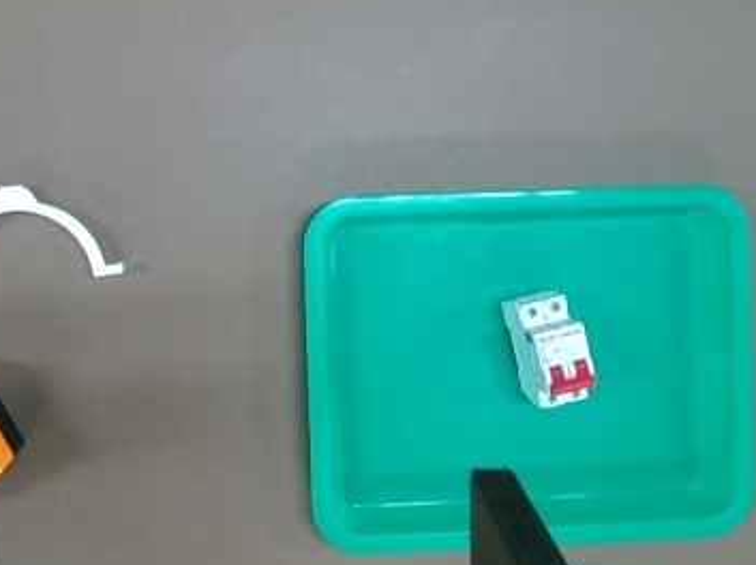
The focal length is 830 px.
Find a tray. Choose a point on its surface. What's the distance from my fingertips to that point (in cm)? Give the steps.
Where the fingertips would meet: pixel (226, 486), depth ≈ 16.4 cm
Tray: pixel (416, 401), depth ≈ 63.3 cm
Forward = object depth - fingertip depth = 63.3 - 16.4 = 46.9 cm
Right of the fingertips ≈ 11.4 cm
Down from the fingertips ≈ 10.5 cm
Total distance = sqrt(forward^2 + right^2 + down^2) = sqrt(46.9^2 + 11.4^2 + 10.5^2) = 49.4 cm
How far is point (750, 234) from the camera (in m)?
0.608
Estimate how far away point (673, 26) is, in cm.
63.7
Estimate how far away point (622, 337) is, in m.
0.637
